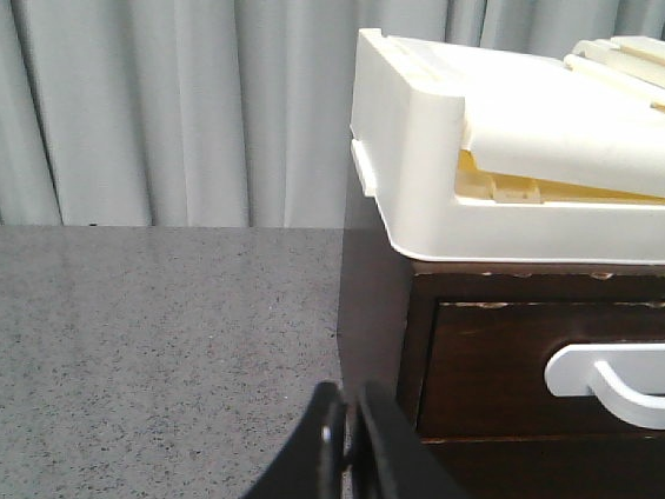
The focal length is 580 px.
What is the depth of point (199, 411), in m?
0.46
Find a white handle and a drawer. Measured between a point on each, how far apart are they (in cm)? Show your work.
White handle: pixel (663, 367), depth ≈ 27.6 cm
Drawer: pixel (492, 347), depth ≈ 26.8 cm
Gap in the image plane ≈ 8.2 cm
Depth gap = 27.6 − 26.8 = 0.8 cm
Distance = √(gap in the image plane² + depth gap²) = √(8.2² + 0.8²) = 8.2 cm
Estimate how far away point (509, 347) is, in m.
0.27
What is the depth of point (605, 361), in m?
0.27
